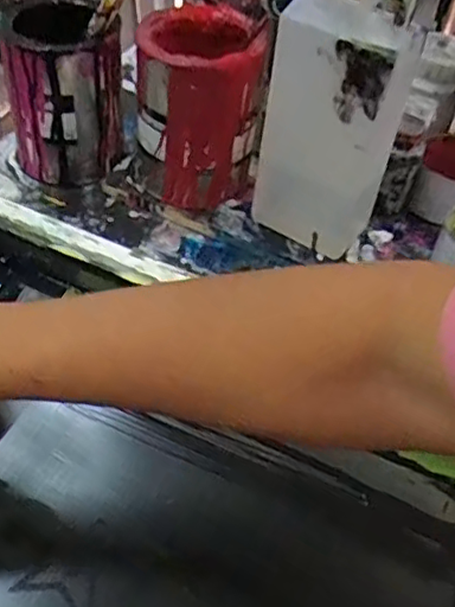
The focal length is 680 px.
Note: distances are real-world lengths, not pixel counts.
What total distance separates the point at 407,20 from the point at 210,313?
28.4cm

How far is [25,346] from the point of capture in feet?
1.118

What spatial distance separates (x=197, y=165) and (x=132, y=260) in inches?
4.68

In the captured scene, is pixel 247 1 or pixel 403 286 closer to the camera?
pixel 403 286

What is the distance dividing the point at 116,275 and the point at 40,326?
0.199 meters

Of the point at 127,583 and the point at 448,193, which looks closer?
the point at 127,583

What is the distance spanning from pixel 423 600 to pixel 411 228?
34.2 centimetres

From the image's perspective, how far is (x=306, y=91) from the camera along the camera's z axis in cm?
51.7

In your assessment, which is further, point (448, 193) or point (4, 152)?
point (4, 152)

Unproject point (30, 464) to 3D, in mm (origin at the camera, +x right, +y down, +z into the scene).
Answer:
(-136, 111, 462)

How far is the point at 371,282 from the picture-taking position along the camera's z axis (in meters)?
0.306

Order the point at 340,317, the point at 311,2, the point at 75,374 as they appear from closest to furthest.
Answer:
1. the point at 340,317
2. the point at 75,374
3. the point at 311,2

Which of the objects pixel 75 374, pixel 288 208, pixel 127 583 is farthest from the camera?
pixel 288 208

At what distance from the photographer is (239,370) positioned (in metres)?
0.317

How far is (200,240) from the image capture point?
0.636 meters

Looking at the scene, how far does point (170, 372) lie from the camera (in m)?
0.326

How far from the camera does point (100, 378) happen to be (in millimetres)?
336

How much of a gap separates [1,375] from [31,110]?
1.171 feet

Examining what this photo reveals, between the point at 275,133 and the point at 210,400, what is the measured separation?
295 millimetres

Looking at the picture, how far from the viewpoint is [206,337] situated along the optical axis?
317mm

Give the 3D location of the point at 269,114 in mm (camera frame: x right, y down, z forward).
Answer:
(33, -150, 549)

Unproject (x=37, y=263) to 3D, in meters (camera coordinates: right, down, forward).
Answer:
(-0.160, -0.033, 0.570)

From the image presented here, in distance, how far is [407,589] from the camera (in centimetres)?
41.1
